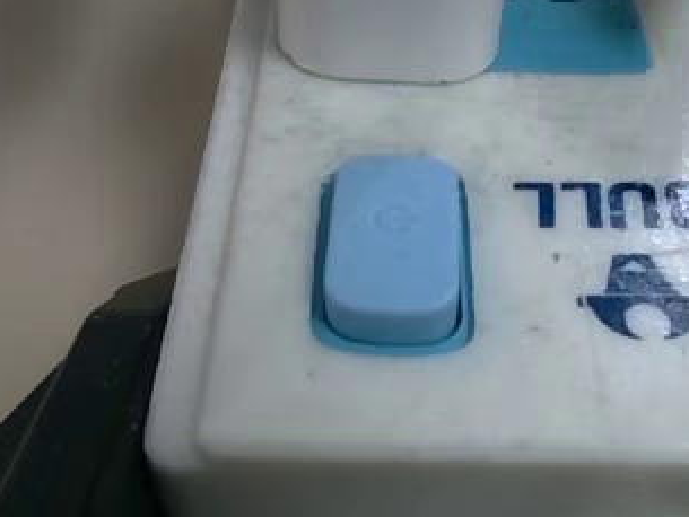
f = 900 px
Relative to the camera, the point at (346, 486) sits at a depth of 70mm.
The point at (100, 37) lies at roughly 150mm from the camera.
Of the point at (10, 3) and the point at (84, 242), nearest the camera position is the point at (84, 242).
